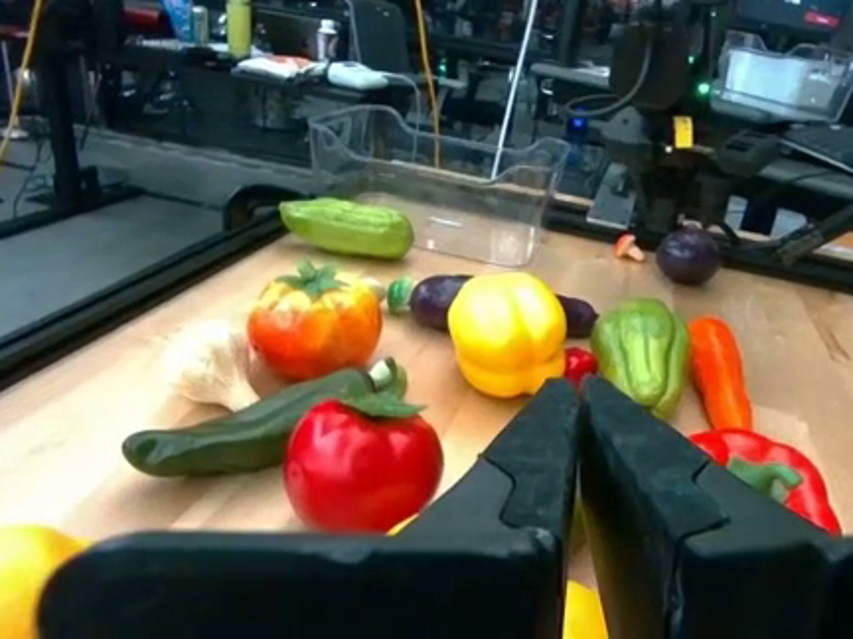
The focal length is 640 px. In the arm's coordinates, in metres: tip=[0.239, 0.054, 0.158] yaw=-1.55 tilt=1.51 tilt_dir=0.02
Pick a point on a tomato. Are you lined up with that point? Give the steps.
Tomato: at (362, 458)
Spot straight below the gripper: below the picture
Offset right in the picture ≈ -0.061 m
Offset up in the picture ≈ 0.132 m
Picture right, in the arm's axes = (cos(yaw), sin(yaw)) = (cos(-1.55), sin(-1.55)) = (0.021, -1.000)
Picture up, in the arm's axes = (-sin(yaw), cos(yaw)) = (1.000, 0.021)
Move = offset right · picture right + offset up · picture up = -0.061 · (0.021, -1.000) + 0.132 · (1.000, 0.021) = (0.131, 0.064) m
New position = tip + move = (0.239, 0.054) + (0.131, 0.064) = (0.370, 0.118) m
Distance to move = √(0.131² + 0.064²) = 0.146 m
Lined up (within 0.02 m)? 0.146 ≥ 0.02, so no
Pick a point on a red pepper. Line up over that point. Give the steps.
Red pepper: at (771, 464)
Spot straight below the gripper: below the picture
Offset right in the picture ≈ 0.113 m
Offset up in the picture ≈ 0.128 m
Picture right, in the arm's axes = (cos(yaw), sin(yaw)) = (cos(-1.55), sin(-1.55)) = (0.021, -1.000)
Picture up, in the arm's axes = (-sin(yaw), cos(yaw)) = (1.000, 0.021)
Move = offset right · picture right + offset up · picture up = 0.113 · (0.021, -1.000) + 0.128 · (1.000, 0.021) = (0.130, -0.110) m
New position = tip + move = (0.239, 0.054) + (0.130, -0.110) = (0.369, -0.056) m
Distance to move = √(0.130² + (-0.110)²) = 0.170 m
Lined up already (within 0.02 m)? 0.170 ≥ 0.02, so no
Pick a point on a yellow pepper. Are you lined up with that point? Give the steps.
Yellow pepper: at (506, 316)
Spot straight below the gripper: below the picture
Offset right in the picture ≈ -0.003 m
Offset up in the picture ≈ 0.273 m
Picture right, in the arm's axes = (cos(yaw), sin(yaw)) = (cos(-1.55), sin(-1.55)) = (0.021, -1.000)
Picture up, in the arm's axes = (-sin(yaw), cos(yaw)) = (1.000, 0.021)
Move = offset right · picture right + offset up · picture up = -0.003 · (0.021, -1.000) + 0.273 · (1.000, 0.021) = (0.273, 0.009) m
New position = tip + move = (0.239, 0.054) + (0.273, 0.009) = (0.512, 0.063) m
Distance to move = √(0.273² + 0.009²) = 0.273 m
Lined up (within 0.02 m)? 0.273 ≥ 0.02, so no
